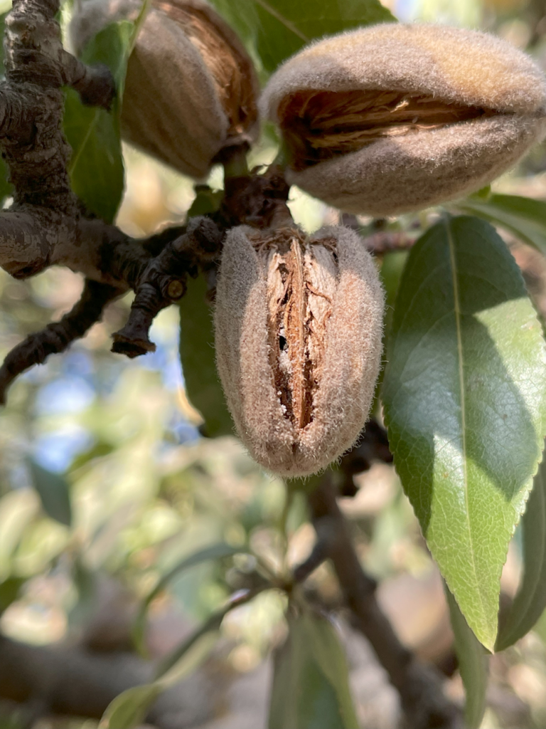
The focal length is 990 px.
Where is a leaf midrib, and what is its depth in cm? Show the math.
Pixel: (463, 404)
Edges: (448, 223), (483, 616)
Span in the image = sqrt((483 - 448)^2 + (616 - 223)^2) = 395 px
True span: about 5.9 cm
Distance from the camera = focal length * true span / span in the image = 990 * 5.9 / 395 = 14.8 cm
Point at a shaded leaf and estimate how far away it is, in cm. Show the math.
Pixel: (99, 127)
Edges: (92, 211), (109, 25)
Span in the image = sqrt((109 - 92)^2 + (211 - 25)^2) = 187 px
True span: about 2.8 cm
Distance from the camera = focal length * true span / span in the image = 990 * 2.8 / 187 = 14.8 cm
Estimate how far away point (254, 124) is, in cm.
15.2
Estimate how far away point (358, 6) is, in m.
0.148
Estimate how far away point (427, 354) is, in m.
0.143
